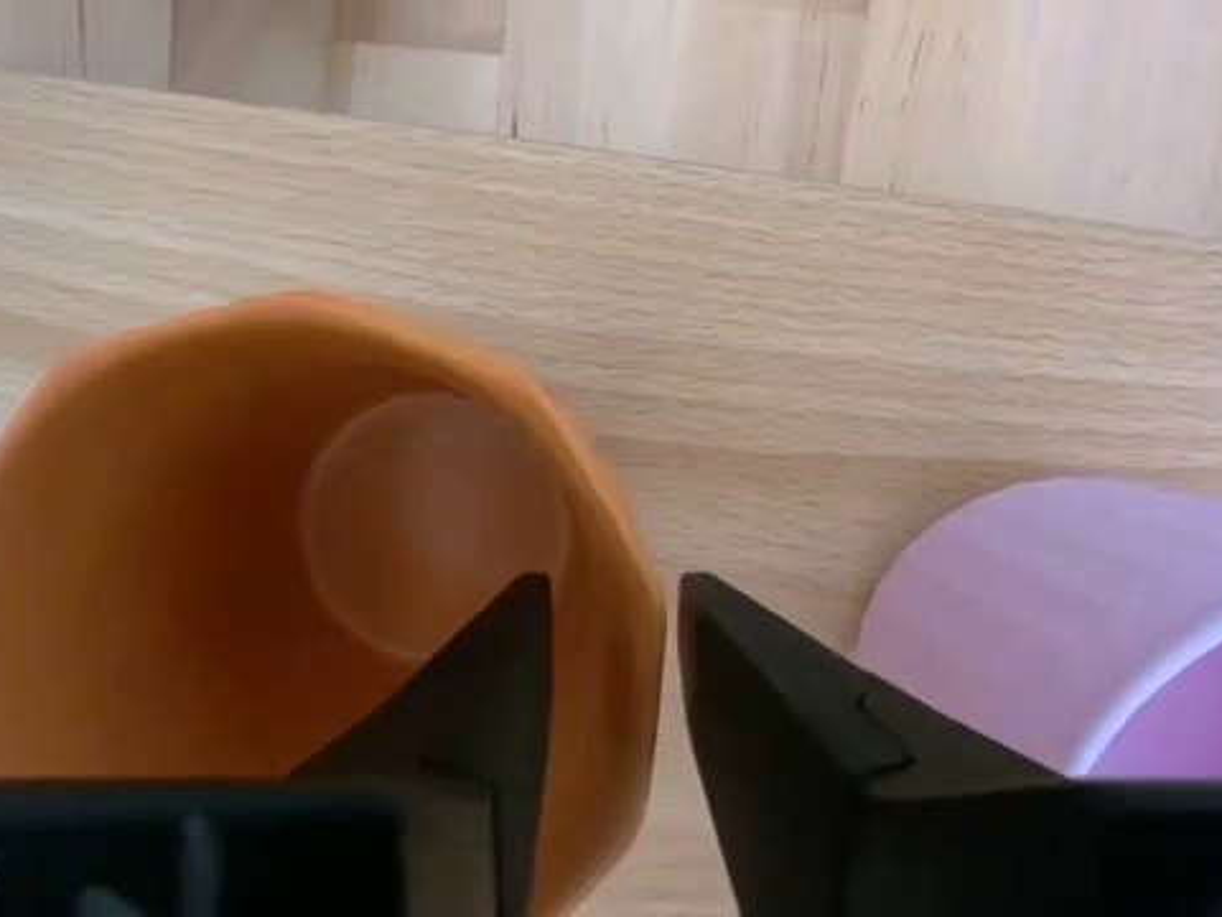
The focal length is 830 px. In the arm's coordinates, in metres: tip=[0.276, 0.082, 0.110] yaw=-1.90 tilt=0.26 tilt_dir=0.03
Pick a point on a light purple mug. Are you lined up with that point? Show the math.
Light purple mug: at (1129, 640)
Going straight down, the gripper lands at: (627, 606)
Error right in the picture ≈ 0.063 m
Error up in the picture ≈ -0.002 m
Picture right, in the arm's axes = (cos(yaw), sin(yaw)) = (cos(-1.90), sin(-1.90)) = (-0.323, -0.946)
Picture up, in the arm's axes = (-sin(yaw), cos(yaw)) = (0.946, -0.323)
Move = error right × picture right + error up × picture up = 0.063 × (-0.323, -0.946) + (-0.002) × (0.946, -0.323) = (-0.022, -0.059) m
New position = tip + move = (0.276, 0.082) + (-0.022, -0.059) = (0.254, 0.023) m
Distance to move = √((-0.022)² + (-0.059)²) = 0.063 m
Lined up (within 0.02 m)? 0.063 ≥ 0.02, so no
